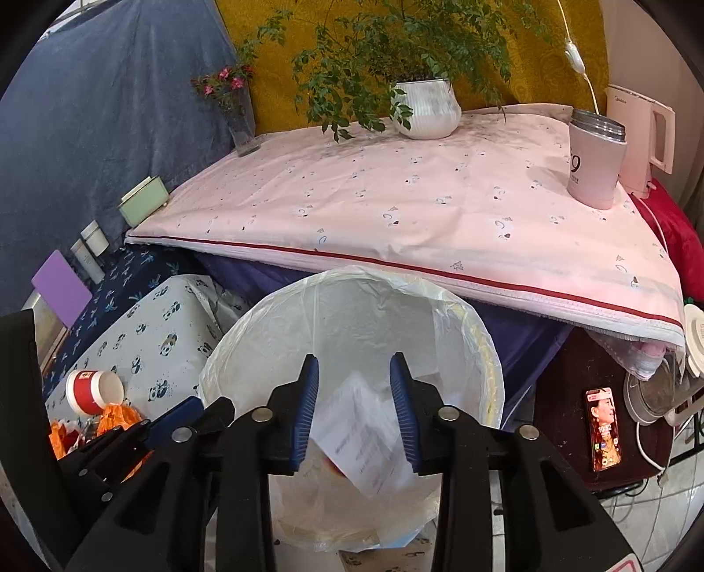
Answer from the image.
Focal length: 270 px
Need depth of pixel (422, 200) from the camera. about 31.7 centimeters
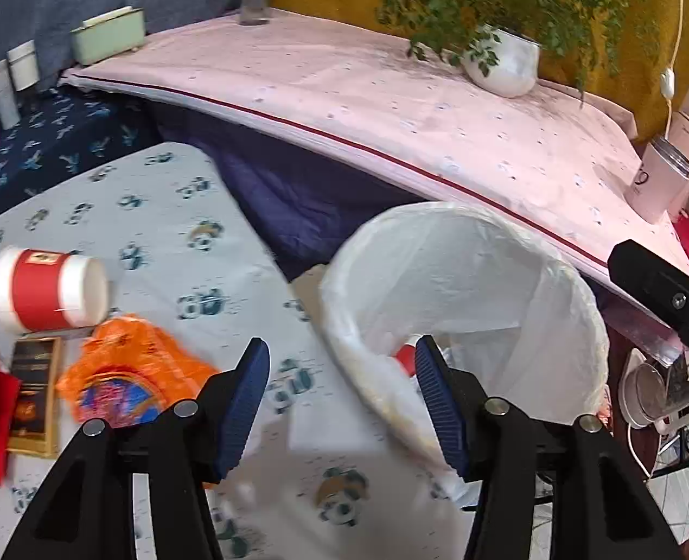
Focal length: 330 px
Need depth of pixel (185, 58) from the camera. about 51.4 centimeters
